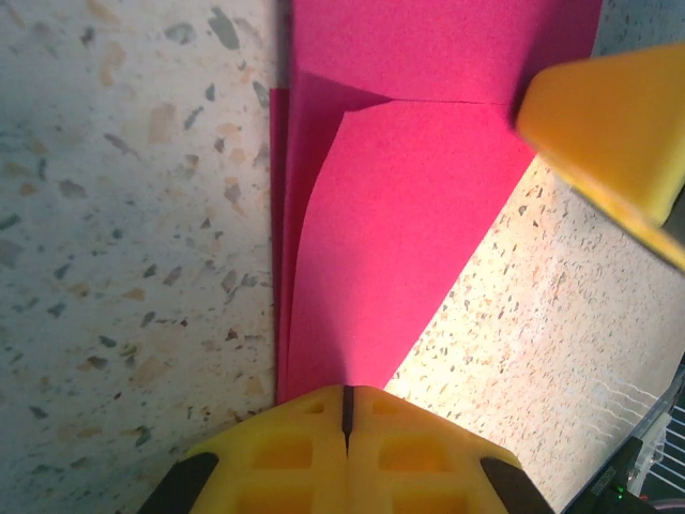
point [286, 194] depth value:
6.7 centimeters
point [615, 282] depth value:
21.0 centimeters
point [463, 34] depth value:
8.0 centimeters
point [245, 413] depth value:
7.7 centimeters
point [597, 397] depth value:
26.3 centimeters
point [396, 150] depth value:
7.9 centimeters
